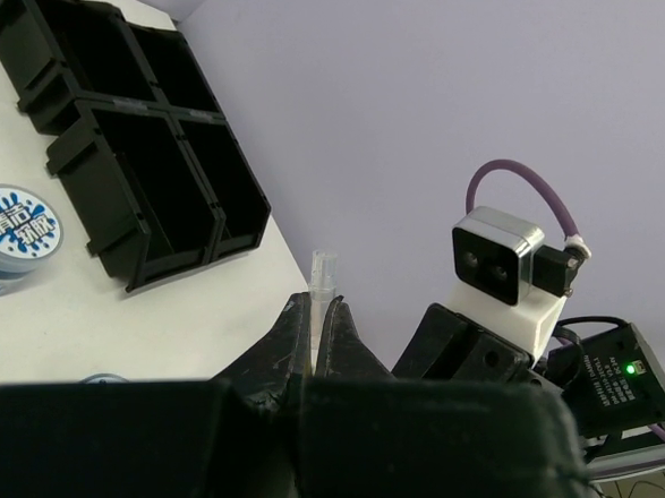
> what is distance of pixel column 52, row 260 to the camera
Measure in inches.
16.0in
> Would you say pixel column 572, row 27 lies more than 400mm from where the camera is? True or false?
True
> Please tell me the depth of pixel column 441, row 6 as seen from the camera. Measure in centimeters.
66.1cm
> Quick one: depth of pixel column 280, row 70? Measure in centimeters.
77.0cm
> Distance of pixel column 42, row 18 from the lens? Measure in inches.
16.6in
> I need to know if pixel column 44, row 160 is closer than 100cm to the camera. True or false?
True
